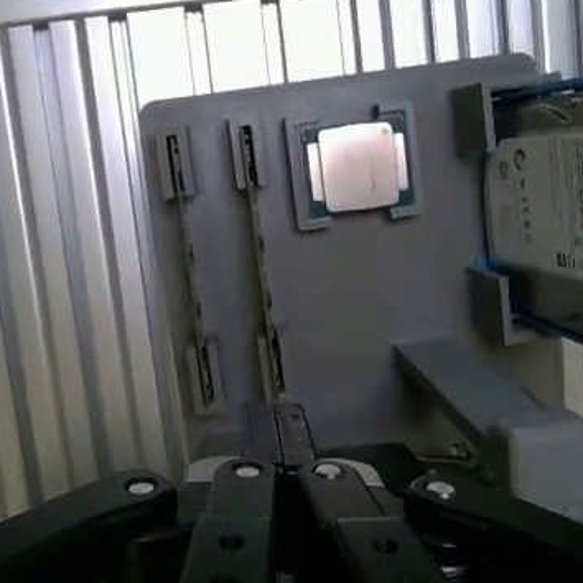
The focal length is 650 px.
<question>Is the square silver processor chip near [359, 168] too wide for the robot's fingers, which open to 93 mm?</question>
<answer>No.</answer>
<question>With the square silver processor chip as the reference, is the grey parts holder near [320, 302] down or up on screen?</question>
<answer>Down.</answer>
